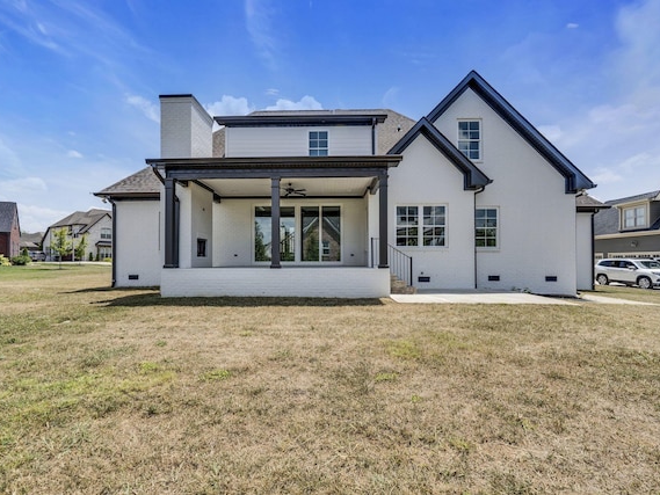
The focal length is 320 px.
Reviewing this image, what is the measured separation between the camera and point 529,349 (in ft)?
15.4

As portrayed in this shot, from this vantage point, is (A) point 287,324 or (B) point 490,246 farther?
(B) point 490,246

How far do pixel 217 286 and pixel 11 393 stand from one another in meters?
6.52

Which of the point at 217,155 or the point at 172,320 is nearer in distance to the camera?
the point at 172,320

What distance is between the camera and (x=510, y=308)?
7.65 meters

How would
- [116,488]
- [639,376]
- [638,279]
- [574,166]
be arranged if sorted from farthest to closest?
[638,279] > [574,166] > [639,376] > [116,488]

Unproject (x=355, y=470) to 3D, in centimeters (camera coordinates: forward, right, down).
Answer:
(213, 17, 149)

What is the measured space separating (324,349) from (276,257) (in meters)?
5.30

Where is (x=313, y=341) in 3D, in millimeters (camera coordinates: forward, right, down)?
(5066, -253, 1487)

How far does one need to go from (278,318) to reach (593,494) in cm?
551

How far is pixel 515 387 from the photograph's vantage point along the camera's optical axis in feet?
11.2

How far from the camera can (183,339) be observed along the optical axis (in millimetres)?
5219

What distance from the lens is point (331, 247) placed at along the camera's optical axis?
1316 cm

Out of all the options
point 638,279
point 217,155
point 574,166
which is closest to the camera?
point 574,166

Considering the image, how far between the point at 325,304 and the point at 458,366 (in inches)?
185

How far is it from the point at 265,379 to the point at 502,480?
2443 millimetres

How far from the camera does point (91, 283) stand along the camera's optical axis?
1458cm

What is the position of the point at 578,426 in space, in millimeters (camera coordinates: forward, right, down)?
(2678, 2119, 1524)

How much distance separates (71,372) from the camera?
3.81 metres

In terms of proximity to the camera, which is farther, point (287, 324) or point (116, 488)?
point (287, 324)

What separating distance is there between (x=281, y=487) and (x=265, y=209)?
39.6ft

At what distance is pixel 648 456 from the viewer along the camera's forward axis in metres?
2.28

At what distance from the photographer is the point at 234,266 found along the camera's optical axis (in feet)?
43.1
